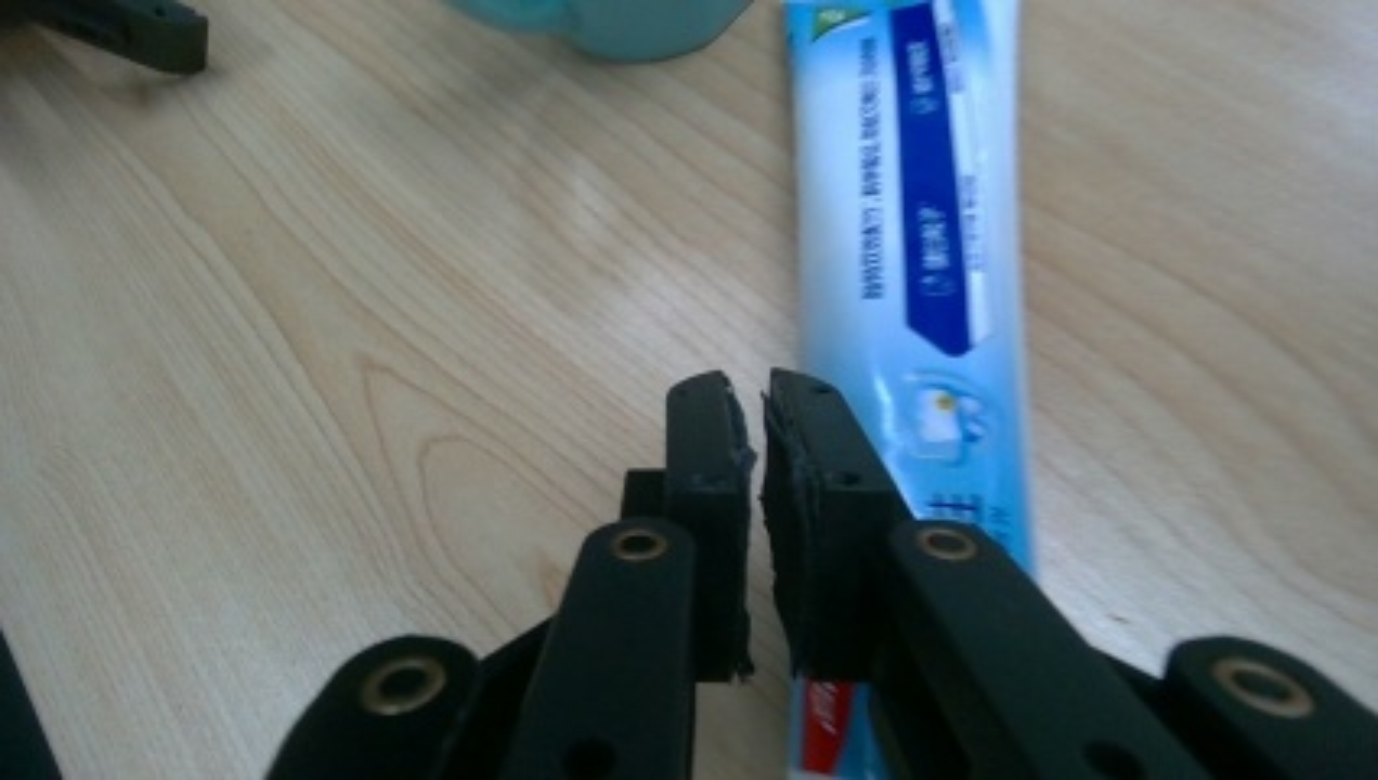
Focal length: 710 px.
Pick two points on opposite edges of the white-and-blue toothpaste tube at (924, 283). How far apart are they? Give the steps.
True size ≈ 4.0 cm
Edges: (802, 287), (1020, 281)
Size in pixels = √((1020 − 802)² + (287 − 281)²) = 218 px
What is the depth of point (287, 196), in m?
0.200
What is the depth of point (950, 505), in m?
0.100
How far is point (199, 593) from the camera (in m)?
0.157
